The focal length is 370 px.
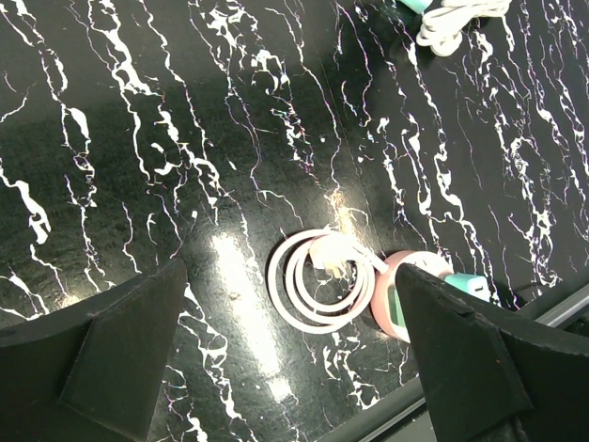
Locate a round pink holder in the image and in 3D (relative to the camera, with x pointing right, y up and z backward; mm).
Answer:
[382, 303], at (92, -85, -378)

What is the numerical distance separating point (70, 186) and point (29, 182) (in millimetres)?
29

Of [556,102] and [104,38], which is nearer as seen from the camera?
[104,38]

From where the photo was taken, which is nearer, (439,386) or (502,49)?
(439,386)

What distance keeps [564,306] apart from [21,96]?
26.95 inches

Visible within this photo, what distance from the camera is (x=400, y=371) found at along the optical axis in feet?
1.34

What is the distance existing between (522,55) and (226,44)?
42.5 centimetres

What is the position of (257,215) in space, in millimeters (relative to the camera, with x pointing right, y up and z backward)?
(-36, 5, -359)

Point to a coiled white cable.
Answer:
(323, 282)

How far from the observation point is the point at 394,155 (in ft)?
1.39

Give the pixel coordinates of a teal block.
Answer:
(467,285)

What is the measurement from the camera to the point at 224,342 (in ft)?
1.12

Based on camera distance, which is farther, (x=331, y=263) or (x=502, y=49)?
(x=502, y=49)

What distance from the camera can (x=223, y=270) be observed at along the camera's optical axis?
0.34 meters

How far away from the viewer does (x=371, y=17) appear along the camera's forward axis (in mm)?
423

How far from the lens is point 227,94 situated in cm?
35.6

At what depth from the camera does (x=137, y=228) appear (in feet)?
1.05

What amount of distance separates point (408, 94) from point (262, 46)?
0.596 ft

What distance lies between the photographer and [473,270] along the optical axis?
18.01 inches

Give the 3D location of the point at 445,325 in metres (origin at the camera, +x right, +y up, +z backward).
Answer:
(0.043, -0.030, -0.104)
